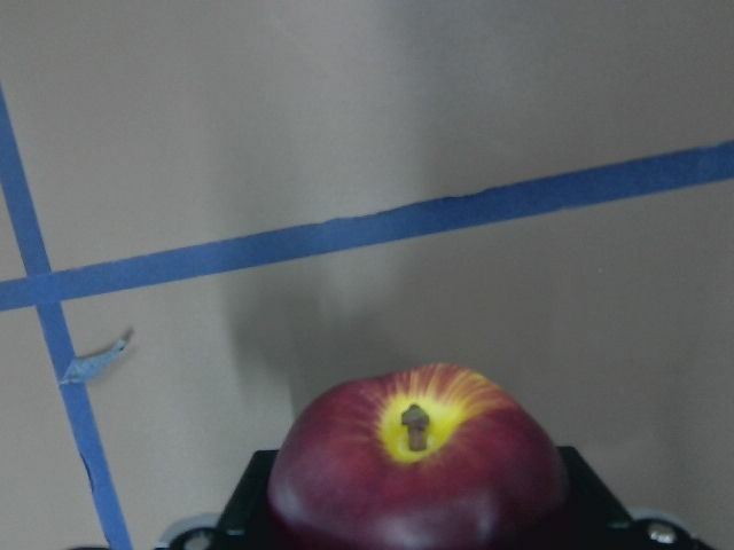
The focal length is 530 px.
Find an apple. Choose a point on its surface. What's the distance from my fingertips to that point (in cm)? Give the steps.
Where the fingertips would meet: at (411, 467), depth ≈ 16.0 cm
Apple: at (421, 457), depth ≈ 12.8 cm
Ahead = object depth − fingertip depth = 12.8 − 16.0 = -3.2 cm
Right of the fingertips ≈ 0.0 cm
Down from the fingertips ≈ -1.4 cm
Straight-line distance = √(ahead² + right² + down²) = √((-3.2)² + 0.0² + (-1.4)²) = 3.5 cm
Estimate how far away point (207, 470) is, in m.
0.18
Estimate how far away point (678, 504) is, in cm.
15.9
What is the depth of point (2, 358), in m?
0.18
